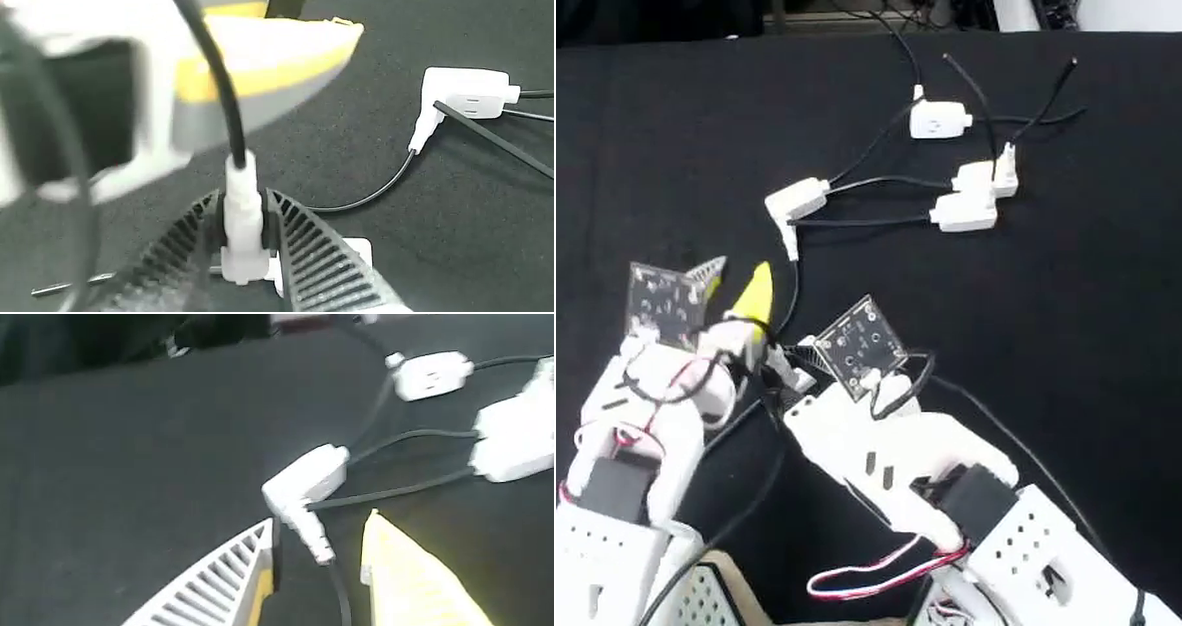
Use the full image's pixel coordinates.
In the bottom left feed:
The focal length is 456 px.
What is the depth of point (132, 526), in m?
0.301
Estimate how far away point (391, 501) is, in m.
0.313
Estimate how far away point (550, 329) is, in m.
0.492
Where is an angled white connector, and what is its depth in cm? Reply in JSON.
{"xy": [308, 479], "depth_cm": 28.7}
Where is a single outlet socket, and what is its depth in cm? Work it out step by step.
Pixel: (434, 376)
Endpoints: (396, 383), (472, 366)
Apparent size = √((472 − 396)² + (383 − 366)²) = 78 px
Actual size ≈ 6.6 cm
Depth = focal length × actual size ÷ apparent size = 456 × 6.6 ÷ 78 = 38.6 cm
